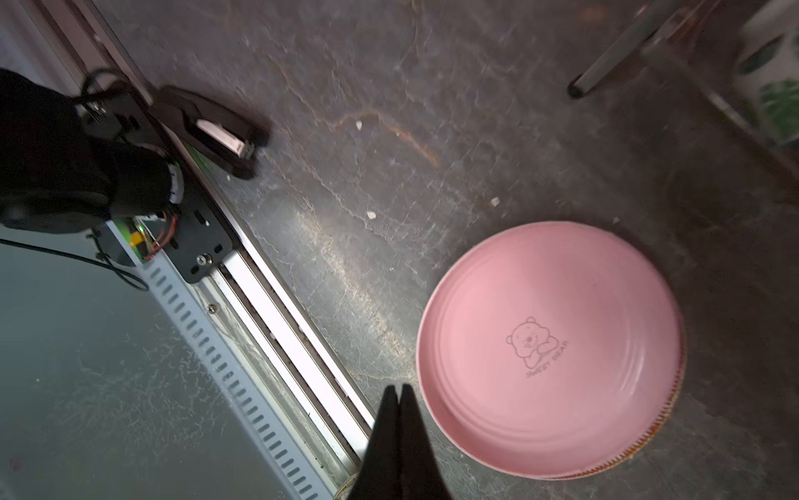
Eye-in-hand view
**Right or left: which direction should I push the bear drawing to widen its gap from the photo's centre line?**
right

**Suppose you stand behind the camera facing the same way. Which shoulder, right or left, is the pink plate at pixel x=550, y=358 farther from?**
left

